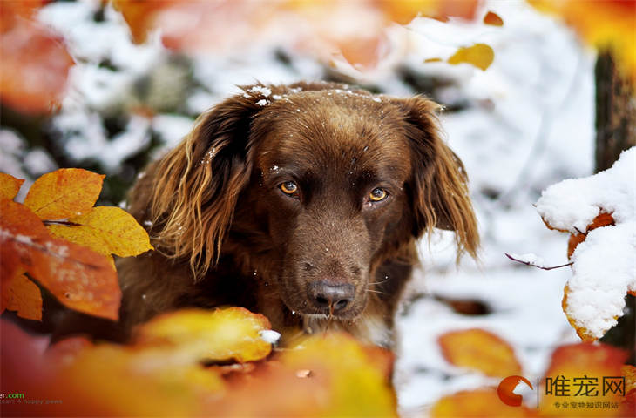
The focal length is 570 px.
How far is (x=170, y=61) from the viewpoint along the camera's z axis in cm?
546

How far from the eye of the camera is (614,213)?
219 centimetres

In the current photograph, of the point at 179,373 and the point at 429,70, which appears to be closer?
the point at 179,373

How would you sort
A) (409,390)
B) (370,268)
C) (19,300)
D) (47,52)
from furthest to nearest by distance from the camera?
1. (409,390)
2. (370,268)
3. (47,52)
4. (19,300)

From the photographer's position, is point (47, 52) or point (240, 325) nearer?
point (240, 325)

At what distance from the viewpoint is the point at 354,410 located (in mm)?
1335

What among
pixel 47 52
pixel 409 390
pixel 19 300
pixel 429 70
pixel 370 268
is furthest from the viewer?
pixel 429 70

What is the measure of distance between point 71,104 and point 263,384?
167 inches

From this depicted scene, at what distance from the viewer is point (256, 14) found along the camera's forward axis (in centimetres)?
381

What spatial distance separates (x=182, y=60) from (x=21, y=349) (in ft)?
14.7

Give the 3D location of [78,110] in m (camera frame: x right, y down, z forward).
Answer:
(-2.12, -0.88, 5.10)

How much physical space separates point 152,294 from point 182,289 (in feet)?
0.60

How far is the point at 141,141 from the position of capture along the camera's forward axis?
17.5 ft

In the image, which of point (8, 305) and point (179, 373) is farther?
point (8, 305)

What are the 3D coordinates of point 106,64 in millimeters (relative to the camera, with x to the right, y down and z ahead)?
(-1882, -1284, 5113)

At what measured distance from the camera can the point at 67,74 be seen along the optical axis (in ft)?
9.09

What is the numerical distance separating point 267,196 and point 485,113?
14.7 feet

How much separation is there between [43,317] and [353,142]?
2.64 m

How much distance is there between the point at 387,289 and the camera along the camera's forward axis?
3518 millimetres

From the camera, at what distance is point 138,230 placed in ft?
6.71

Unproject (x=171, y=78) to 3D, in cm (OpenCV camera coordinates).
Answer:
(-139, -123, 543)

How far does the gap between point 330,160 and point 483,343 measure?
1.07m

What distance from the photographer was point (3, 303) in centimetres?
195
